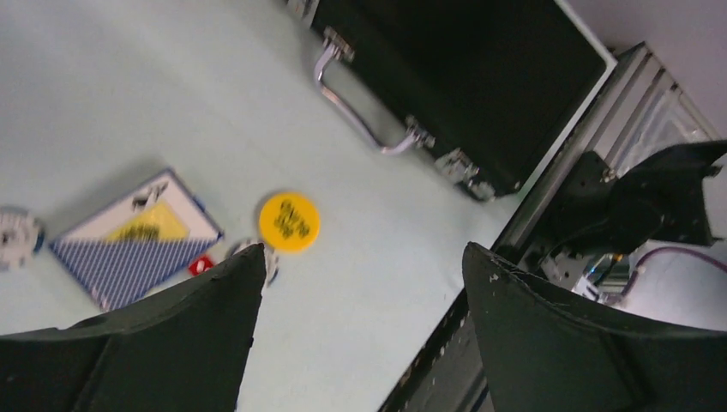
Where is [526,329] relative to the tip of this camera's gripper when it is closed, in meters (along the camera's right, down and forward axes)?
(0.041, 0.011, -0.059)

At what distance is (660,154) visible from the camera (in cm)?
30.8

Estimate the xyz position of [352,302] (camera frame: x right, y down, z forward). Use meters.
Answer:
(-0.011, 0.082, 0.316)

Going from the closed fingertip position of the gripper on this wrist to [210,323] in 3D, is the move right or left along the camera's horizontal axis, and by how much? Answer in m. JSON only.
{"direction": "left", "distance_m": 0.040}

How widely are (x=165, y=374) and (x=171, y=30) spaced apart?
1.035ft

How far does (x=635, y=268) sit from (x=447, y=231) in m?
0.249

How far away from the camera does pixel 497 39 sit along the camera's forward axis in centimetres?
33.7

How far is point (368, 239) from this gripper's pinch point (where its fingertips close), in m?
0.181

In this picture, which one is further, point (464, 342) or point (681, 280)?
point (681, 280)

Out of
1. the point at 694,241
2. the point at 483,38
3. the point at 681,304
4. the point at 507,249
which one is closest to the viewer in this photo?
the point at 694,241

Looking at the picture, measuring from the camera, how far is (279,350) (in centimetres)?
28.9

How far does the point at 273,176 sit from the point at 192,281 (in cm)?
21.4

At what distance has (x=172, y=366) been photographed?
0.079 m

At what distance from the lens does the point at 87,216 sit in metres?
0.261

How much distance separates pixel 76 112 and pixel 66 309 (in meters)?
0.141

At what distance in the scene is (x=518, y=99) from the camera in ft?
1.090

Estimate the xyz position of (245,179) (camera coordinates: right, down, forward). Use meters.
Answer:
(-0.099, -0.022, 0.304)

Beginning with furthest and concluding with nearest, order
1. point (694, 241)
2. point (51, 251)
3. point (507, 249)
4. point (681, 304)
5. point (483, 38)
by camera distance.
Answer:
point (681, 304), point (507, 249), point (483, 38), point (694, 241), point (51, 251)

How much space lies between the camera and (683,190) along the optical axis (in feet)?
0.884

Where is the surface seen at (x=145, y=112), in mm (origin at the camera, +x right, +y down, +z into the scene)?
(-173, -74, 287)

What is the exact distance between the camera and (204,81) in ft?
1.004

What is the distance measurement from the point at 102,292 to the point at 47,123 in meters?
0.132

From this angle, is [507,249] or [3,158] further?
[507,249]

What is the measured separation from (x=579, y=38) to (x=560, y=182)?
15.1cm

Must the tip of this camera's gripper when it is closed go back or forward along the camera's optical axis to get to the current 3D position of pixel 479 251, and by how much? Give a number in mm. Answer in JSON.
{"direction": "back", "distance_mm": 20}

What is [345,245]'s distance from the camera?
32.2 cm
